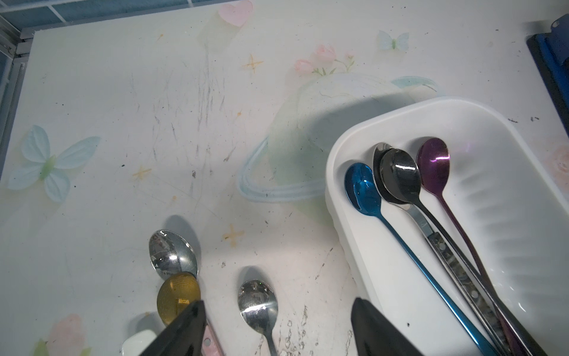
Between the purple spoon at (x=434, y=163) and the image centre, which has the smaller pixel x-coordinate, the object or the centre?
a. the object
b. the centre
Answer: b
Measuring x from the photo's centre, increasing to the left, is the purple spoon at (x=434, y=163)'s horizontal error positive or negative?
a. positive
b. negative
Answer: b
